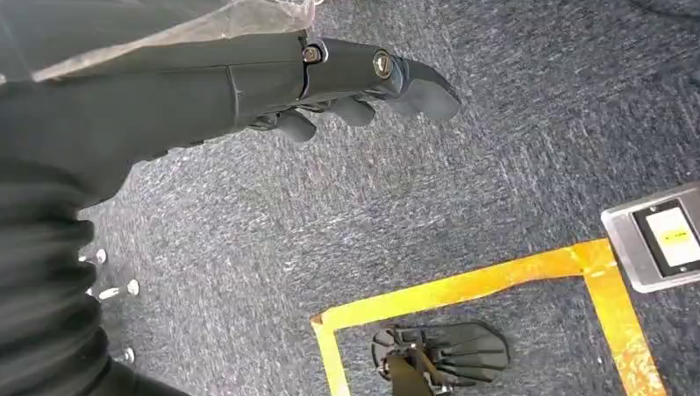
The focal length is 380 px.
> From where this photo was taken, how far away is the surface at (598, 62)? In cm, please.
55.2 centimeters
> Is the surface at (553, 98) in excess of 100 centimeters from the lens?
no
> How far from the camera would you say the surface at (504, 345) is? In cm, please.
60.2 centimeters
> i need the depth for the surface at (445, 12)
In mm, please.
669 millimeters
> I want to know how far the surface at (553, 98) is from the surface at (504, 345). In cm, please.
39.1 centimeters
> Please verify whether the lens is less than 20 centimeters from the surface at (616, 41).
no
